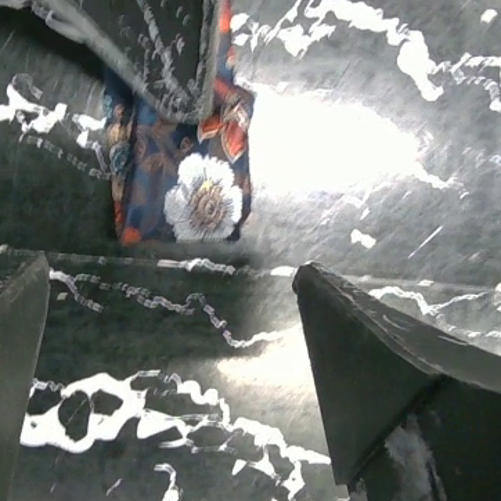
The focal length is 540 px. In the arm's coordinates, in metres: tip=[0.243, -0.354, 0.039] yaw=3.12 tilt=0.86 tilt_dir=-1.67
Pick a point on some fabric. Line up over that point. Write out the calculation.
Fabric: pixel (179, 176)
Going straight down, the gripper lands at: (169, 264)
Error right in the image ≈ -0.001 m
Error up in the image ≈ 0.028 m
Image right, in the arm's axes = (cos(yaw), sin(yaw)) = (cos(3.12), sin(3.12)) = (-1.000, 0.022)
Image up, in the arm's axes = (-sin(yaw), cos(yaw)) = (-0.022, -1.000)
Move = error right * image right + error up * image up = -0.001 * (-1.000, 0.022) + 0.028 * (-0.022, -1.000) = (0.000, -0.028) m
New position = tip + move = (0.243, -0.354) + (0.000, -0.028) = (0.243, -0.382) m
Distance to move = sqrt(0.000^2 + (-0.028)^2) = 0.028 m
Lined up to begin with (within 0.02 m)? 0.028 >= 0.02, so no
